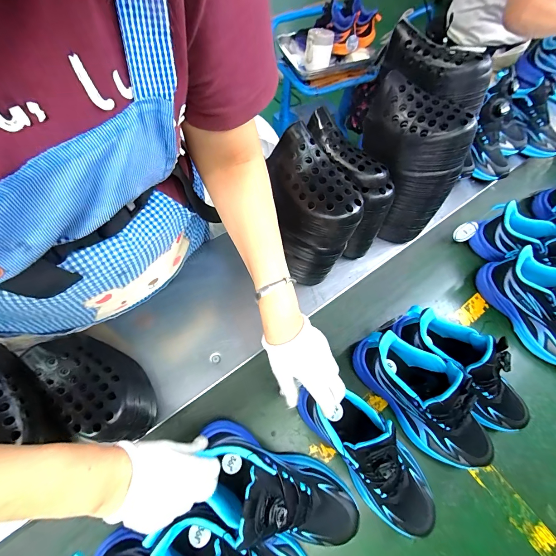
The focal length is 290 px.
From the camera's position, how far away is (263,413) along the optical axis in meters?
0.47

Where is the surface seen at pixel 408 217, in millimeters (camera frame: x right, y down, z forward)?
(243, -113, 538)

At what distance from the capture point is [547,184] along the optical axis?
2.414ft

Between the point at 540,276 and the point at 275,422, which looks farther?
the point at 540,276

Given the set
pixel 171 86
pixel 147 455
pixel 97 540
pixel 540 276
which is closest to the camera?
pixel 171 86

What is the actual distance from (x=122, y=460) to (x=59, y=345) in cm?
18.4

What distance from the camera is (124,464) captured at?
0.916 feet

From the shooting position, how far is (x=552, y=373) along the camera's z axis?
1.755ft

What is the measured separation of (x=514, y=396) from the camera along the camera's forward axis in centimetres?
46.1

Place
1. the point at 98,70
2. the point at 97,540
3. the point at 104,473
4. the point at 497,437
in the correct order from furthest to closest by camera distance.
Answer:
the point at 497,437 → the point at 97,540 → the point at 104,473 → the point at 98,70

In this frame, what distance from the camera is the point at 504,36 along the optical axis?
0.93 meters

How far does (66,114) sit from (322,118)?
0.38m

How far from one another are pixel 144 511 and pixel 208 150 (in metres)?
0.38

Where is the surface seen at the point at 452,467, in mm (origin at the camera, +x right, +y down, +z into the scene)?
(268, 291, 450)

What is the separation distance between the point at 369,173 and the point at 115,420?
467 millimetres

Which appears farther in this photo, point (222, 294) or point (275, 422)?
point (222, 294)

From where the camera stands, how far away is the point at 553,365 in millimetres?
537

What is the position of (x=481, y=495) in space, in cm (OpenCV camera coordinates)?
(30.9, 33.1, 44.8)

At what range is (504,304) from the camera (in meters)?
0.56

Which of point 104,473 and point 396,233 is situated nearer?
point 104,473

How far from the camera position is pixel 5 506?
226 millimetres

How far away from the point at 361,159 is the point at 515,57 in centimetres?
106.2

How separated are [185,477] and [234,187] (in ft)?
1.07
